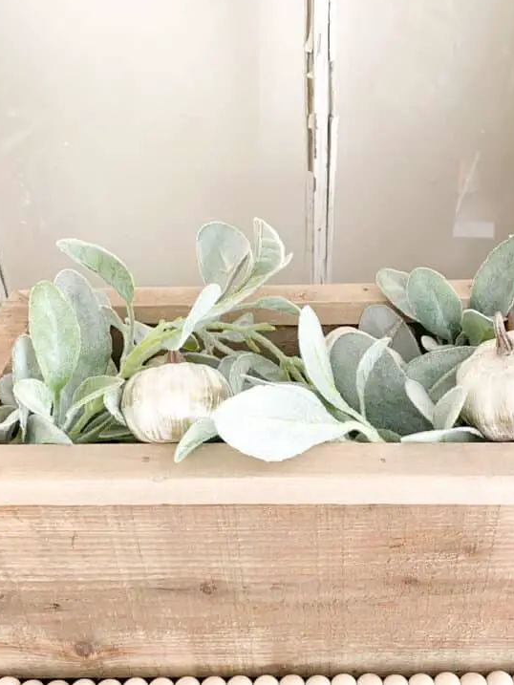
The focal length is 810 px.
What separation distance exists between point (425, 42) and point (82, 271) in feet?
1.08

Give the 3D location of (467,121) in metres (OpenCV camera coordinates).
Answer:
(0.16, -0.16, 0.61)

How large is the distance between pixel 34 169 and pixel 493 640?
19.0 inches

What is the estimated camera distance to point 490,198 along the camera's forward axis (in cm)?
64

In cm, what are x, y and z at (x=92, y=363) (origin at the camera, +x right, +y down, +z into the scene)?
(-9, 1, 42)

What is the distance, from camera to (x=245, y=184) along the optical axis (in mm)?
643

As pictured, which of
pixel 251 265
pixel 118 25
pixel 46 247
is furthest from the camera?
pixel 46 247

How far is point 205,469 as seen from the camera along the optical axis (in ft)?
1.12

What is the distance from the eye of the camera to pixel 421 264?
2.20 ft

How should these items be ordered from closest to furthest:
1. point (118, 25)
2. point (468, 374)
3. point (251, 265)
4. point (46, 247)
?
point (468, 374) < point (251, 265) < point (118, 25) < point (46, 247)

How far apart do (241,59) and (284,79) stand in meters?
0.03

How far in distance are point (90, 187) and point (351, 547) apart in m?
0.40

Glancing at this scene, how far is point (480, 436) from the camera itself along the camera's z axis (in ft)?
1.20

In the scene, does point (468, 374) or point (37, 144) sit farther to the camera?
point (37, 144)

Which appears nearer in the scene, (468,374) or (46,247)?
(468,374)

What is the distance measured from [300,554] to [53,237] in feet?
1.36

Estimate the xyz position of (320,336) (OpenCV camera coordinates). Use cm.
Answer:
(3, 0, 37)

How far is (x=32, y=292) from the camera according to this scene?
1.24 ft

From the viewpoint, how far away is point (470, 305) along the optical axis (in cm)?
45

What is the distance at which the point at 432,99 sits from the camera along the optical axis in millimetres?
599

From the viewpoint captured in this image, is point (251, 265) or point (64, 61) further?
point (64, 61)

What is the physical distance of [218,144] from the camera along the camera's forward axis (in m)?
0.63

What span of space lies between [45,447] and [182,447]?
0.22ft
